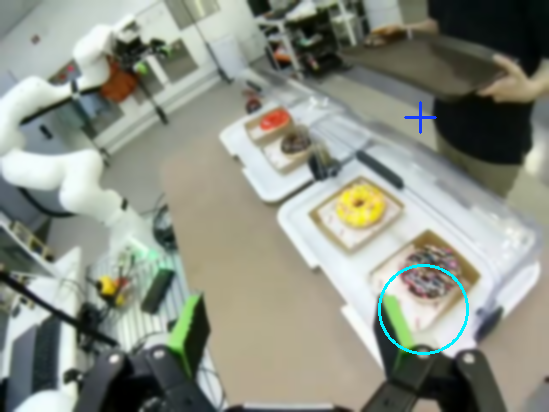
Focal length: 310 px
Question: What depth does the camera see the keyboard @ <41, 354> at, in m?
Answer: 0.79 metres

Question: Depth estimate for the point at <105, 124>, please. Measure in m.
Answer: 3.84 metres

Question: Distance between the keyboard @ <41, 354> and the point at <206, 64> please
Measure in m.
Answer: 4.03 metres

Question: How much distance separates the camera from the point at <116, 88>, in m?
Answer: 3.47 metres

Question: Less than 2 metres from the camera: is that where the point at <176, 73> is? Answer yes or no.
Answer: No

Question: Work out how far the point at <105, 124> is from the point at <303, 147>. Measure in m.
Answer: 4.10 metres

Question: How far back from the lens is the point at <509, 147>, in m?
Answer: 0.60 metres

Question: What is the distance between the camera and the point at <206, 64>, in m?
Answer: 3.91 metres

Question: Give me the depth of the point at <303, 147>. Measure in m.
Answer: 0.78 metres

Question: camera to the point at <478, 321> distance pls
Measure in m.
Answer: 0.36 metres

